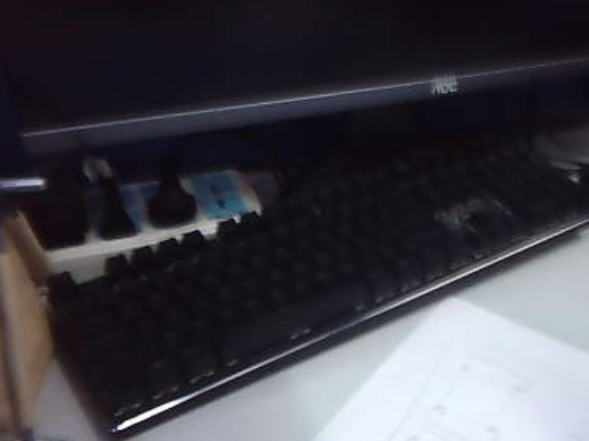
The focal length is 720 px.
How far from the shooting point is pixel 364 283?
1.655 feet

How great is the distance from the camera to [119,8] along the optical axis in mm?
457

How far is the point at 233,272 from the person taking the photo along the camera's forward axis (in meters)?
0.508

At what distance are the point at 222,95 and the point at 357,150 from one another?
0.622 feet

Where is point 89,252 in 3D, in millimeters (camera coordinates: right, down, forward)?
(-151, 24, 557)

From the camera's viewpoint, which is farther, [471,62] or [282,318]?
[471,62]

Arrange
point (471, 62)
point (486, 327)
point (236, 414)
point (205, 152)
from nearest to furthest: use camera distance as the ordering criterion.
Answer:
point (236, 414) → point (486, 327) → point (471, 62) → point (205, 152)

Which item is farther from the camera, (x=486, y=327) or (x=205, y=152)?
(x=205, y=152)

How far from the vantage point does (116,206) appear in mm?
570

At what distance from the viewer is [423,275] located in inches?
20.46

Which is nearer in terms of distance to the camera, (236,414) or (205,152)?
(236,414)

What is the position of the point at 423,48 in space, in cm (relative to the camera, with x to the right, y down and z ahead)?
(9.9, -13.3, 54.4)

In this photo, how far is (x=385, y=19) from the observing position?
0.521 metres

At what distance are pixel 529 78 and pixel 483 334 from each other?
0.752 ft

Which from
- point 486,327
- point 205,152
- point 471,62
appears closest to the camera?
point 486,327

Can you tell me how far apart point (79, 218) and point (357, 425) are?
0.871 ft

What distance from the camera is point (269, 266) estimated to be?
517mm

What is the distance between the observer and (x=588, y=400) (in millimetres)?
452

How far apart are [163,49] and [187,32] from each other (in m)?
0.019

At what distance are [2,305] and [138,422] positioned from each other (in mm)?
101

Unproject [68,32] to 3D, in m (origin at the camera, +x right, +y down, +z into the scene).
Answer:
(-0.134, -0.113, 0.454)

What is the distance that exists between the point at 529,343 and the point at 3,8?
398 mm

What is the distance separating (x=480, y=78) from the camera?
571 millimetres
